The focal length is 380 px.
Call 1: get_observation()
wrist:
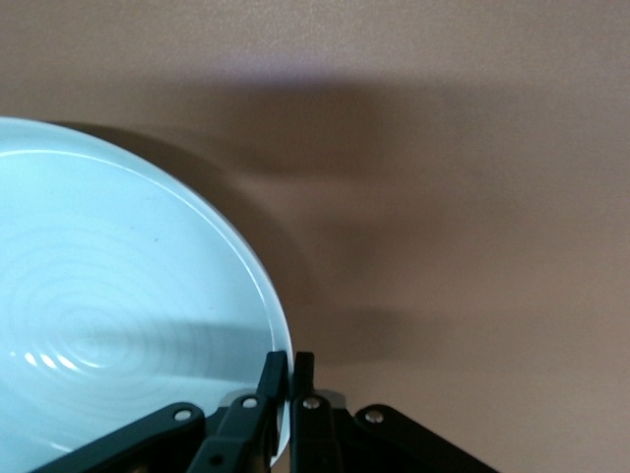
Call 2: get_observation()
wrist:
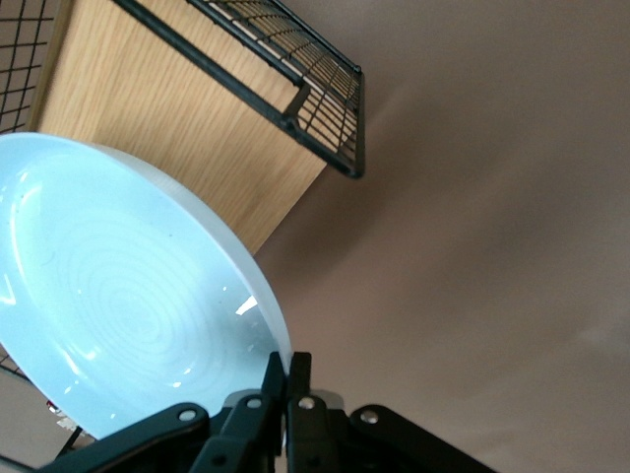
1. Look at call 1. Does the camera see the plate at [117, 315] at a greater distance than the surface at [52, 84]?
Yep.
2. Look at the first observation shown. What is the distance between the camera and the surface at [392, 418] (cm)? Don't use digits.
Eleven centimetres.
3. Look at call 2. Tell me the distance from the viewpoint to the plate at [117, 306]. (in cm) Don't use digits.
Eighteen centimetres.
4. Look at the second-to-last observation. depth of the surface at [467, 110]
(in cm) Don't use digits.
Fourteen centimetres.
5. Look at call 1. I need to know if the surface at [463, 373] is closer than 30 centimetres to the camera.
Yep.
